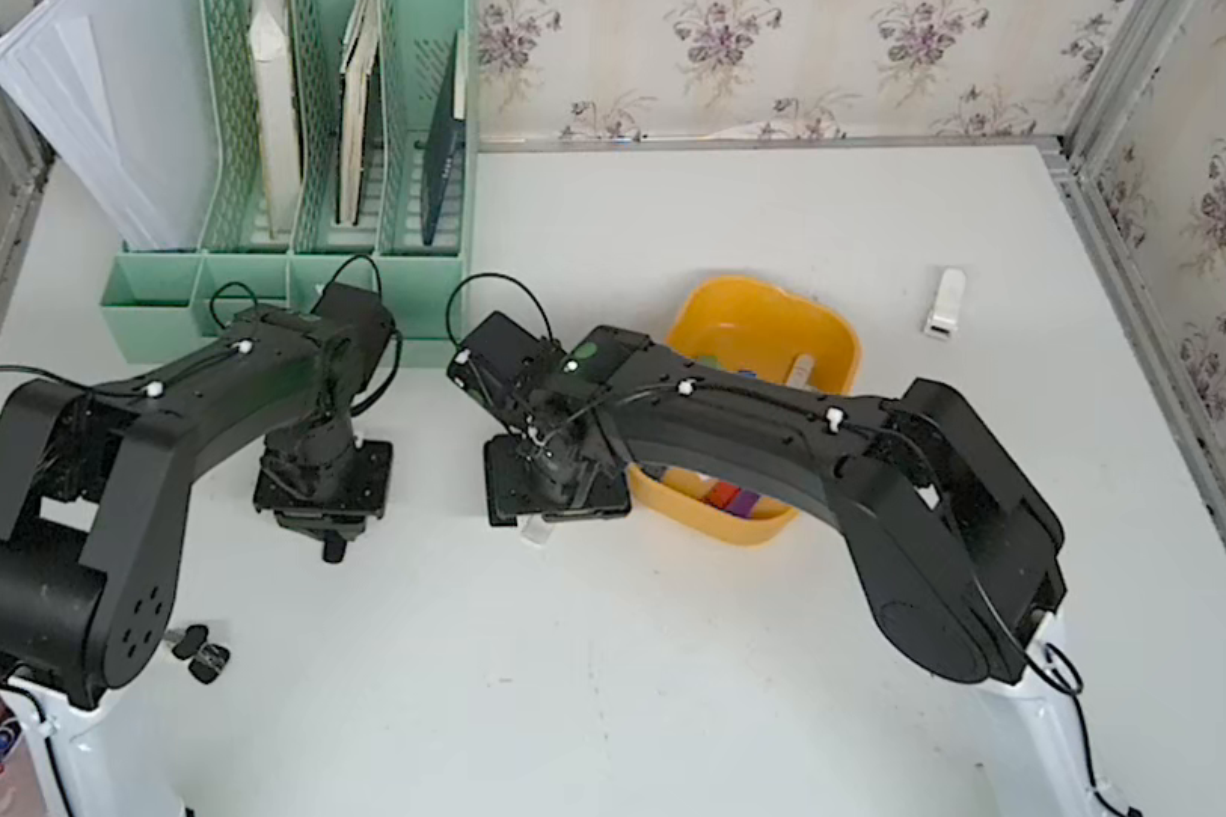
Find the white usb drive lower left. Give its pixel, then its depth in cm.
(317, 662), 87.1 cm
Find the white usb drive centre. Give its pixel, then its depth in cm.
(505, 559), 92.4 cm
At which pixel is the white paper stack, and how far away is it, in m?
(118, 68), 0.965 m
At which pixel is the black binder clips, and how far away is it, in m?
(208, 665), 0.858 m
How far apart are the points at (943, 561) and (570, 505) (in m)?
0.358
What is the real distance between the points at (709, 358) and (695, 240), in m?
0.159
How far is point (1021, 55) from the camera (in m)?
1.197
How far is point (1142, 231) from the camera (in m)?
1.189
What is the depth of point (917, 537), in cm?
52.5
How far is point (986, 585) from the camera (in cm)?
53.7
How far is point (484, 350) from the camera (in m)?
0.769
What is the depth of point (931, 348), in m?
1.068
